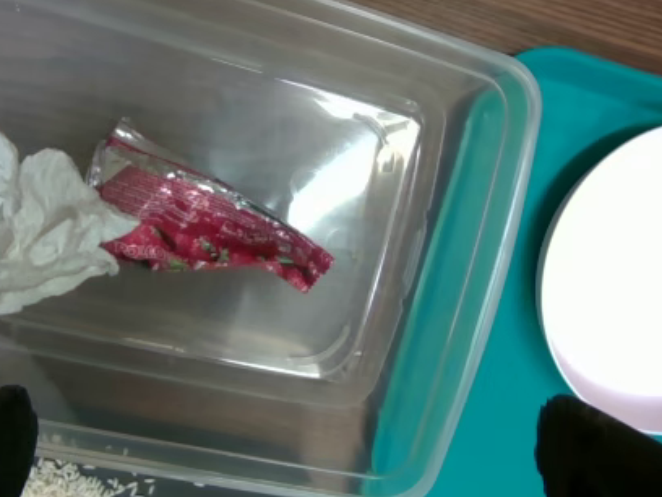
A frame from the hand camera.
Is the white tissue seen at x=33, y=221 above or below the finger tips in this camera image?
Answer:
Above.
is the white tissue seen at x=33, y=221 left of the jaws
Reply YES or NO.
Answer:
YES.
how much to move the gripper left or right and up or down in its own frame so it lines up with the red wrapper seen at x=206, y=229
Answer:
4.0cm left and 4.2cm down.
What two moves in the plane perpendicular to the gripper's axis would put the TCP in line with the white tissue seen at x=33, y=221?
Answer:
11.6cm left and 3.0cm down.
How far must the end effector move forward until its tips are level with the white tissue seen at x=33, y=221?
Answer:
About 14.4cm.
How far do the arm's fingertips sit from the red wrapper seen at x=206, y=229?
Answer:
About 17.2cm.
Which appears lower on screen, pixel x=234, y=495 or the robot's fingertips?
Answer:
Pixel x=234, y=495.
